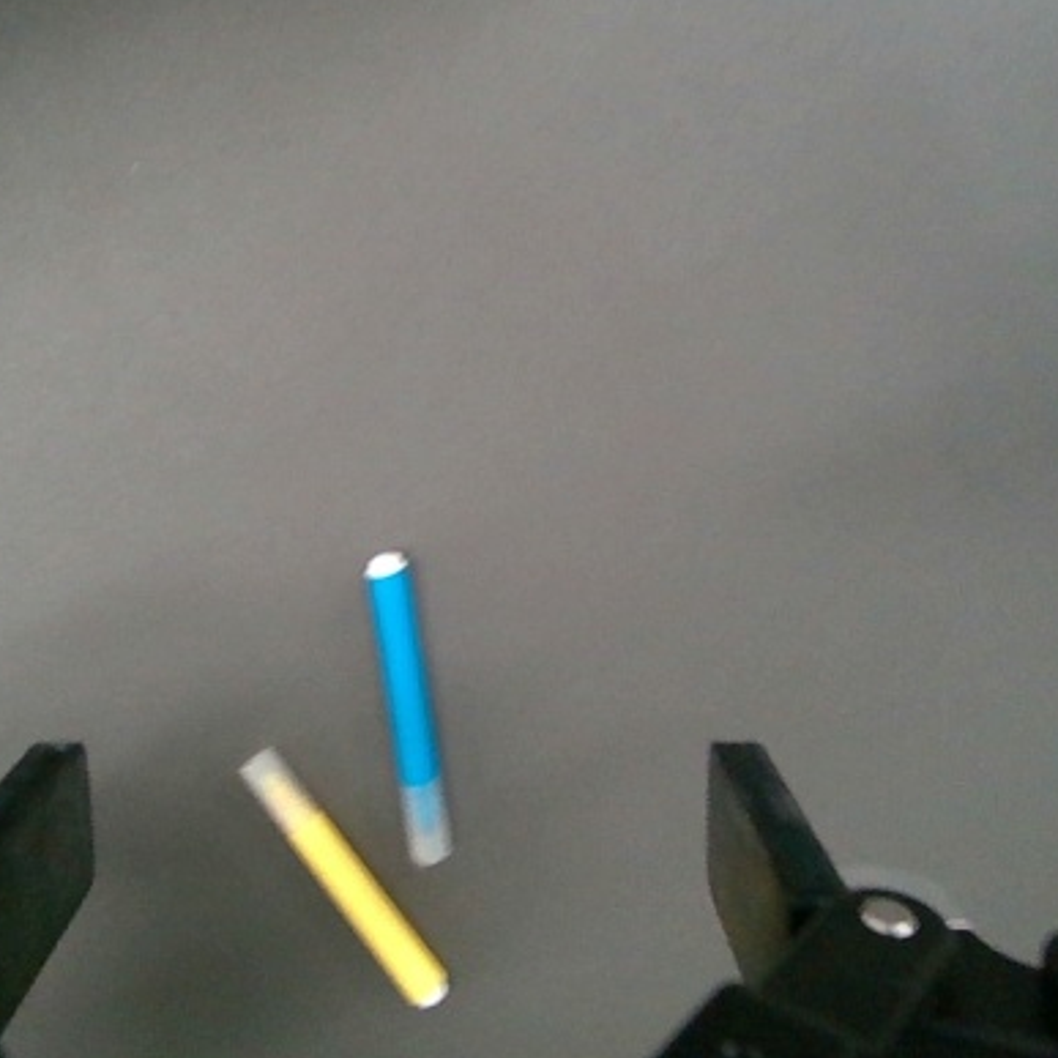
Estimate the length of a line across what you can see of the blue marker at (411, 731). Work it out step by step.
Real size ≈ 14.0 cm
Edges: (385, 553), (431, 863)
Size in the image = √((431 - 385)² + (863 - 553)²) = 313 px
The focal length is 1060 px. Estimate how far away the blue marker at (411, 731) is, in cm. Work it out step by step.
Distance = focal length · real size / size in the image = 1060 · 14.0 / 313 = 47.4 cm
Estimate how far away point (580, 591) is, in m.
0.440
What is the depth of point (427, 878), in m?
0.459
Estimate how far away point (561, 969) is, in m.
0.461
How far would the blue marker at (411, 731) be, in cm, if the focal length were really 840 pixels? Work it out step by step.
Distance = focal length · real size / size in the image = 840 · 14.0 / 313 = 37.6 cm
